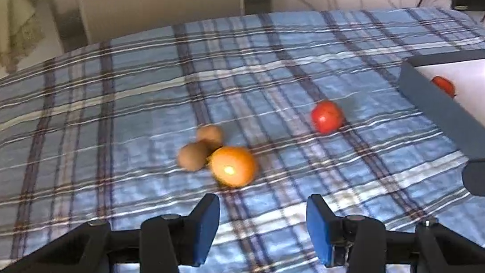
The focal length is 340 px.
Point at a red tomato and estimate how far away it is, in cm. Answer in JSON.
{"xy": [327, 117], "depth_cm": 30.6}
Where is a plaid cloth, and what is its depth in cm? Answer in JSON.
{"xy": [94, 112], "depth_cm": 35.5}
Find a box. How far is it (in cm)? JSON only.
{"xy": [443, 107], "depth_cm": 29.8}
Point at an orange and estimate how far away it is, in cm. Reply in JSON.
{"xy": [233, 166], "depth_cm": 25.7}
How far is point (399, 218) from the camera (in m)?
0.234
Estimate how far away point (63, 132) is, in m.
0.326
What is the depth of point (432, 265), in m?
0.066
